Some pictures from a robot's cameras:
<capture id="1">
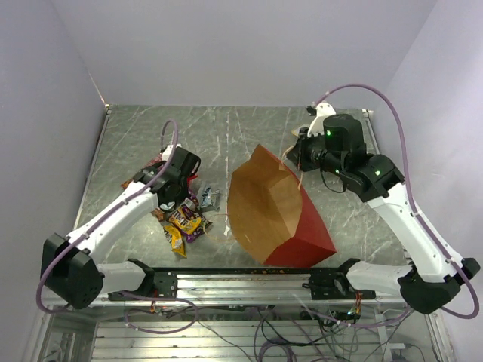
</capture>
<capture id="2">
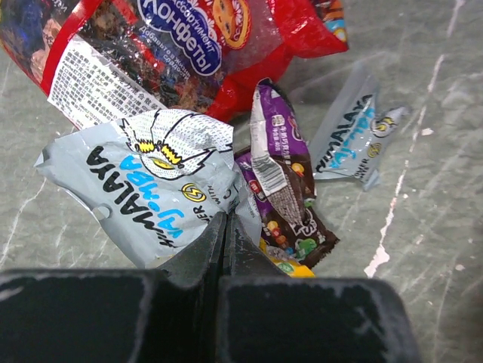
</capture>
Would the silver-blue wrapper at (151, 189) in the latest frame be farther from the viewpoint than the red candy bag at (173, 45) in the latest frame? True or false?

false

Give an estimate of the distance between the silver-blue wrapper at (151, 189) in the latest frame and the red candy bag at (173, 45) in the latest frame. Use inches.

4.2

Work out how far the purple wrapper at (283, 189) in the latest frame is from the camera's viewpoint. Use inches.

8.5

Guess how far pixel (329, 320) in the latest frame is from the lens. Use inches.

1.2

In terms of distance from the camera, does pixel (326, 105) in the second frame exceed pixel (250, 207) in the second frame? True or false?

true

